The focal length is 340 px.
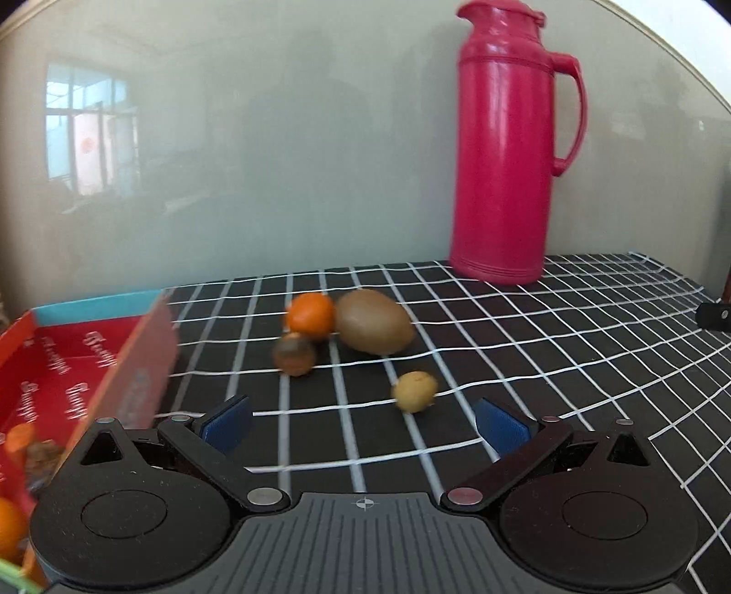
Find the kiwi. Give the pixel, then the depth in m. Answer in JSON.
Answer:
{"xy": [374, 320], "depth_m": 0.248}

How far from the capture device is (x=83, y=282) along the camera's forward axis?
0.403 meters

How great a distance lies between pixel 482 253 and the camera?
1.305 feet

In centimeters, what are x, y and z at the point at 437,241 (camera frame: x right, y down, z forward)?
(10.6, -10.9, 48.5)

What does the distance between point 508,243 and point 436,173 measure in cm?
14.7

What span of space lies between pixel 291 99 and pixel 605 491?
0.466 meters

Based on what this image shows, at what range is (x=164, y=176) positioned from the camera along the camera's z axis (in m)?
0.373

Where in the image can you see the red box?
[68,366]

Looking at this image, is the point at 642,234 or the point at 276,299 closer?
the point at 276,299

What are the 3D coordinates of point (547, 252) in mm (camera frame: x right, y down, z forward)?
(319, -109, 527)

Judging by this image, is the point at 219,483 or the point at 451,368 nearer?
the point at 219,483

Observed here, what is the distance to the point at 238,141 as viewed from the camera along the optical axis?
14.84 inches

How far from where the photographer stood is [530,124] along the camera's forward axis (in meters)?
0.316

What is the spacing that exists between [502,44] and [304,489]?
45.8 cm

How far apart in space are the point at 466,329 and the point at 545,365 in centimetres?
8.2

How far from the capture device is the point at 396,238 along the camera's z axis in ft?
1.555

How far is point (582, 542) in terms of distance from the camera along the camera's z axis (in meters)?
0.040

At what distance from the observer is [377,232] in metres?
0.465

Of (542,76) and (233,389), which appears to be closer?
(233,389)
